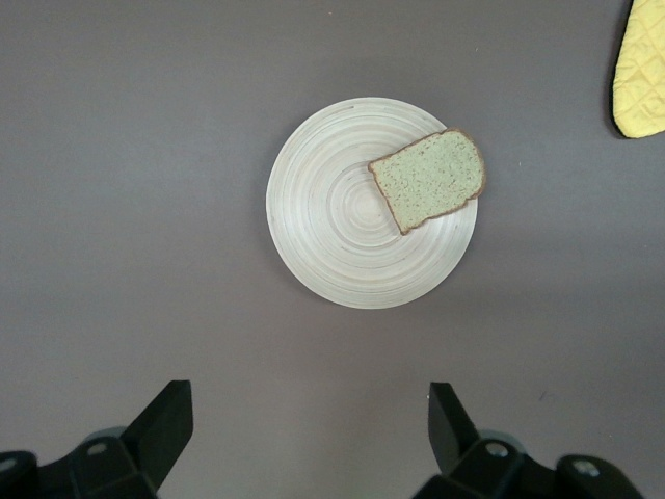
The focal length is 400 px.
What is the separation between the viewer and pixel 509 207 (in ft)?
2.033

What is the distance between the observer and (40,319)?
0.637 m

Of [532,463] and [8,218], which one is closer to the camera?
[532,463]

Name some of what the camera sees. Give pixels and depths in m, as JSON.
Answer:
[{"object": "plate", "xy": [344, 218], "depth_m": 0.612}, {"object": "bread", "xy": [429, 179], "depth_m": 0.567}]

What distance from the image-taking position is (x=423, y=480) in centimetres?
67.7

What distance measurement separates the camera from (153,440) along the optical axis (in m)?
0.120

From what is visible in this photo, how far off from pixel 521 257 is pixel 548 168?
0.140 m

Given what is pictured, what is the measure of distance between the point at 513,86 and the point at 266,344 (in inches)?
21.53

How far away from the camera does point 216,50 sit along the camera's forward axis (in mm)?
585

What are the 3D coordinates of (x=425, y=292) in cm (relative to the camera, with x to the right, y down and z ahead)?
(13.5, 5.8, 60.7)

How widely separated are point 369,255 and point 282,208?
0.489 ft

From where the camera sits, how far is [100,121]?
59.7 centimetres

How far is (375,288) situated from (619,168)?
0.416m

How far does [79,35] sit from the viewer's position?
580 mm

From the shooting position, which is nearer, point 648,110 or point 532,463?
point 532,463

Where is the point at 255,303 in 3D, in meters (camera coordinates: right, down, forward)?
(-0.128, 0.077, 0.637)

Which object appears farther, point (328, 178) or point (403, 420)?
point (403, 420)

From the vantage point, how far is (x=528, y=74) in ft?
1.943
